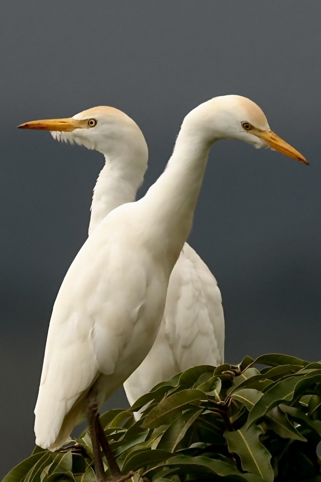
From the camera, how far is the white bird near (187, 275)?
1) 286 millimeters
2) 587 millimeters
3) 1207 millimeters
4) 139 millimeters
3) 1207 millimeters

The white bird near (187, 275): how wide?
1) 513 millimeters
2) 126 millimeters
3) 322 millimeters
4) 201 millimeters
2) 126 millimeters

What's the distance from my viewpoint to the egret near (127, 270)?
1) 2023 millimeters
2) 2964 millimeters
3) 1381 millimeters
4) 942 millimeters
4) 942 millimeters

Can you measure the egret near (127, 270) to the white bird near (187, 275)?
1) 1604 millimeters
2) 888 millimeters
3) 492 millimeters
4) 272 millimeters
4) 272 millimeters

